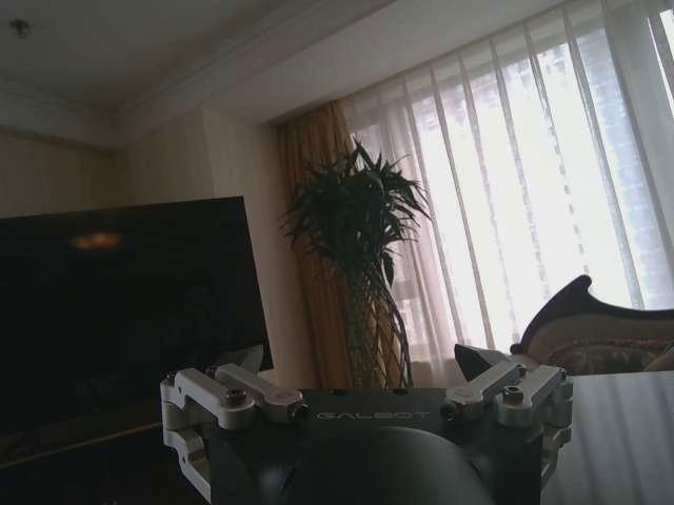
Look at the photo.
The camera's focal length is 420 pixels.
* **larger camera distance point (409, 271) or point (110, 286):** point (409, 271)
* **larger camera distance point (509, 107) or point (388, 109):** point (388, 109)
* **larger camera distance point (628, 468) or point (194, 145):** point (194, 145)
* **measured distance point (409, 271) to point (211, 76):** 1.64 meters
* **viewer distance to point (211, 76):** 2.26 meters
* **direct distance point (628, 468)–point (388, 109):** 2.60 meters
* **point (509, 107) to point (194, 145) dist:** 1.81 meters
